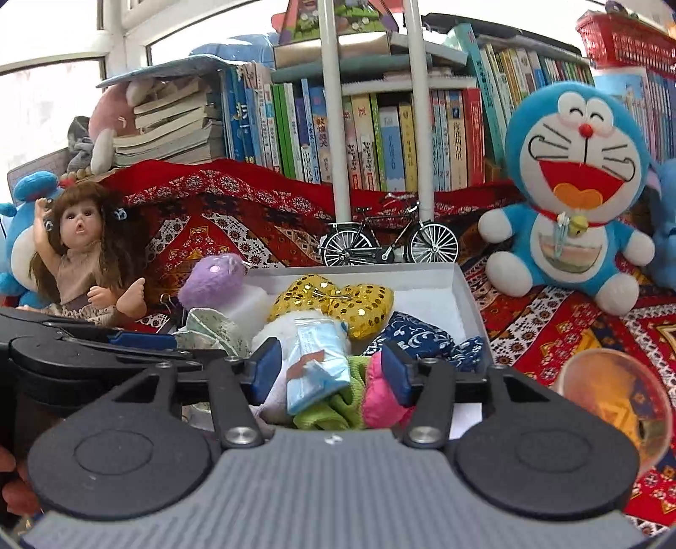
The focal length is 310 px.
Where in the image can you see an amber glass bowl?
[613,393]

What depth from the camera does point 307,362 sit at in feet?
0.579

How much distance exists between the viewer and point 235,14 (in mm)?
491

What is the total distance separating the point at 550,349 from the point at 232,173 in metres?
0.427

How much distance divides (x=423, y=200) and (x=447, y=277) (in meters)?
0.107

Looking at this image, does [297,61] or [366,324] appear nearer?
[366,324]

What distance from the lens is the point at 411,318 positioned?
26.2 centimetres

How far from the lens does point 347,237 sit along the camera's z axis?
0.401 metres

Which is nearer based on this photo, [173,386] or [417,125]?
[173,386]

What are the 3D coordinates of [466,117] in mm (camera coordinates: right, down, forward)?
(173, -198, 353)

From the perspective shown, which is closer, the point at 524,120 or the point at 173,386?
the point at 173,386

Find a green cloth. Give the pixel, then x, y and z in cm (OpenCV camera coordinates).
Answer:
(338, 406), at (0.3, 7.6, 16.2)

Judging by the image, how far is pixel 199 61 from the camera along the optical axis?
0.308 m

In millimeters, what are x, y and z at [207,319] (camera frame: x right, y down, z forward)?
(-103, 41, 239)

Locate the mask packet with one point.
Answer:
[317,363]

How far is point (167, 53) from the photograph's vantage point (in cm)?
55.6

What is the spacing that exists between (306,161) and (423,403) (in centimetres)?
39.9

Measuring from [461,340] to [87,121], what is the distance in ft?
2.646

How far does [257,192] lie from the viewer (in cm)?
40.9

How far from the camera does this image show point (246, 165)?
40.1 cm
